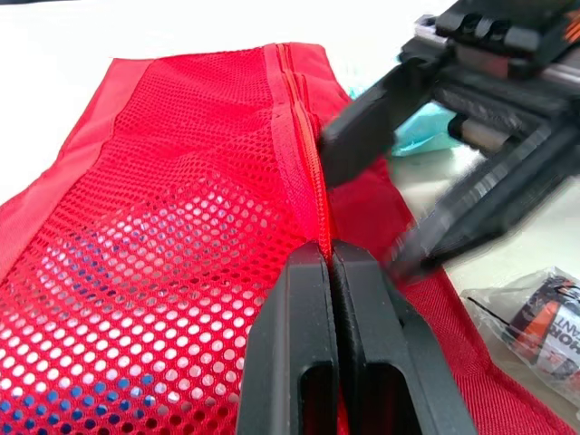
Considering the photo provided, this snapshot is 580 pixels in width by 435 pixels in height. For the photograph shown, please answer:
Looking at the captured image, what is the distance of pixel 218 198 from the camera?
0.139 meters

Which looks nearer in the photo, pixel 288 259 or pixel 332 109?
pixel 288 259

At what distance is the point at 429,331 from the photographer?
6.2 centimetres

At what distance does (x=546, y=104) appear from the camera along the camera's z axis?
0.104 metres

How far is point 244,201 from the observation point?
0.136 meters

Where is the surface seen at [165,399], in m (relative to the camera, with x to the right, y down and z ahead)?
(-0.034, 0.048, 0.095)

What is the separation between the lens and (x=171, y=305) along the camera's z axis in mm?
113

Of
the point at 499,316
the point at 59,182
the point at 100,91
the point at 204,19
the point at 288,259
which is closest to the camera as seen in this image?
the point at 288,259

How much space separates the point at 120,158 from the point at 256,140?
7.3 cm

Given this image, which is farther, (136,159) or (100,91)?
(100,91)

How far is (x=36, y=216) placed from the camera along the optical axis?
0.500ft

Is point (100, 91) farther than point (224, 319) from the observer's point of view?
Yes

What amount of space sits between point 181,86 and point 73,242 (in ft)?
0.468

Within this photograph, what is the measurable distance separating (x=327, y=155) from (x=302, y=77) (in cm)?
12.7

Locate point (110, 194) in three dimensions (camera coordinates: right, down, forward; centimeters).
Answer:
(-7.9, -1.1, 15.3)

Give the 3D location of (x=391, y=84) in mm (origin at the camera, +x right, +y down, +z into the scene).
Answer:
(39, -53, 139)

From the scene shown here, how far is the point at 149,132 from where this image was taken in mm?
202

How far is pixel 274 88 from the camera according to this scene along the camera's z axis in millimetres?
233

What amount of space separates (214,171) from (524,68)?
0.116 meters

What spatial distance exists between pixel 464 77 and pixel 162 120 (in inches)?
6.50

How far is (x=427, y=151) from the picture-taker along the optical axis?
198 mm

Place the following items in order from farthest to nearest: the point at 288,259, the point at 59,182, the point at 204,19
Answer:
the point at 204,19 → the point at 59,182 → the point at 288,259
